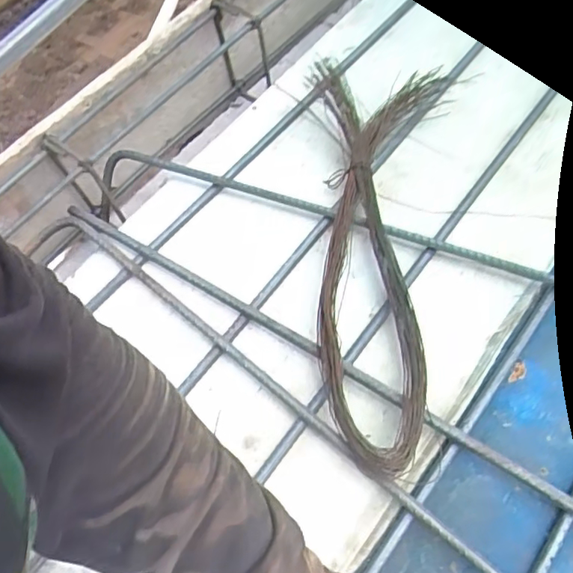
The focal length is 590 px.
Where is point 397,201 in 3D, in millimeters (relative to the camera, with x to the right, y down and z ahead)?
(116, -89, 622)

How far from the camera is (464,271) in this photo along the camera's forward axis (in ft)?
1.901

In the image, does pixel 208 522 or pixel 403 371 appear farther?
pixel 403 371

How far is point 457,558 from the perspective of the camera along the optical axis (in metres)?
0.462

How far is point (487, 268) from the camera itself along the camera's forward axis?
1.886ft

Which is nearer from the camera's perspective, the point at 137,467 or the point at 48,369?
the point at 48,369

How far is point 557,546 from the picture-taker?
1.493 feet

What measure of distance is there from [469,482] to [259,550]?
0.232 metres

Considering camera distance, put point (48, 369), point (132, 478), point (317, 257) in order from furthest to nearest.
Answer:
point (317, 257) → point (132, 478) → point (48, 369)

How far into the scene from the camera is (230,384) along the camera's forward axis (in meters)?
0.536

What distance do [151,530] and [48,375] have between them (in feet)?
0.380

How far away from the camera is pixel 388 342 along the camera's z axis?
0.540m

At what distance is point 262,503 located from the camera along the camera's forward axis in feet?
1.154

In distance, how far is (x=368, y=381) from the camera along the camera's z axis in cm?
51.5

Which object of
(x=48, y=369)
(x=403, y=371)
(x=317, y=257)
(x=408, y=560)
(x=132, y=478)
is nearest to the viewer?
(x=48, y=369)

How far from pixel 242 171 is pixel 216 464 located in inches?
15.47

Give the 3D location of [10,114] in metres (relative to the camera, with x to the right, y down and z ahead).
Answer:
(-0.585, -0.366, 1.258)

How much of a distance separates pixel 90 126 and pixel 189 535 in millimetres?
491

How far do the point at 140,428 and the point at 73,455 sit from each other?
35mm

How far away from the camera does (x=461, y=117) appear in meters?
0.669

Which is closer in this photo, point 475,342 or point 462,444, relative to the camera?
point 462,444

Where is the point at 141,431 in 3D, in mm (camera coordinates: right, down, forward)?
(-76, 76, 310)

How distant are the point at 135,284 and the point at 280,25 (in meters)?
0.458
